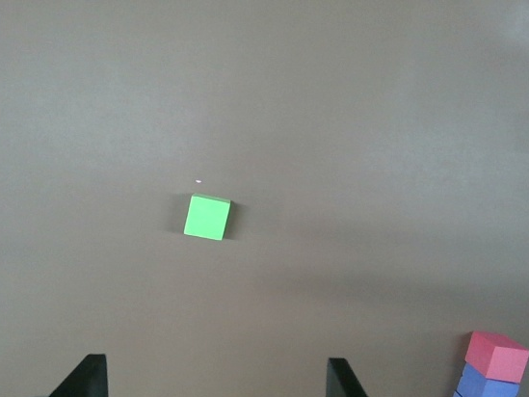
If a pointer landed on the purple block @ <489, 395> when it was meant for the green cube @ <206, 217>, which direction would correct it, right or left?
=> left
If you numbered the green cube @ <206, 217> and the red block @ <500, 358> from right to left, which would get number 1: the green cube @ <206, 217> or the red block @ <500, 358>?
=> the red block
